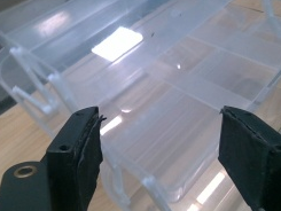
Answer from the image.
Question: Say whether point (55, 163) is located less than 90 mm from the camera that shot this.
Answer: yes

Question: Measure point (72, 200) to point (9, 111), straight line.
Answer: roughly 411 mm

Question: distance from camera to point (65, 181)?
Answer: 71 mm from the camera.

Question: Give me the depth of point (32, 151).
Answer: Somewhere near 368 mm.

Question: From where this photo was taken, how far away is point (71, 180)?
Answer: 71 mm from the camera.

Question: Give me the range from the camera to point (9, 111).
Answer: Roughly 427 mm.

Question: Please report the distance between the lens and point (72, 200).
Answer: It's roughly 73 mm from the lens.

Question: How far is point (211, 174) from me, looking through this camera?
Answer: I'd estimate 316 mm.

